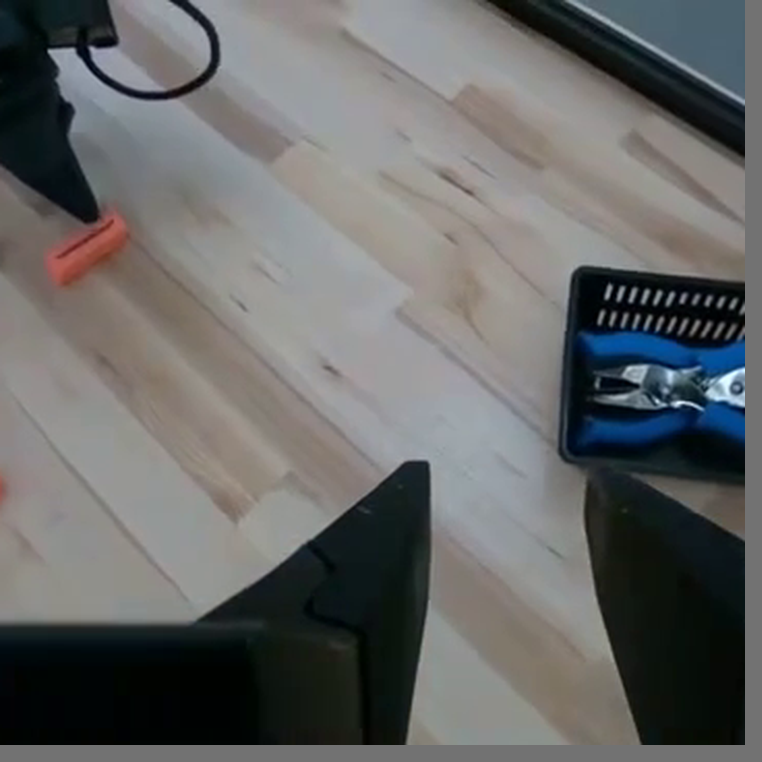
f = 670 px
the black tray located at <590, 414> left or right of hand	right
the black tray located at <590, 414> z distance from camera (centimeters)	37
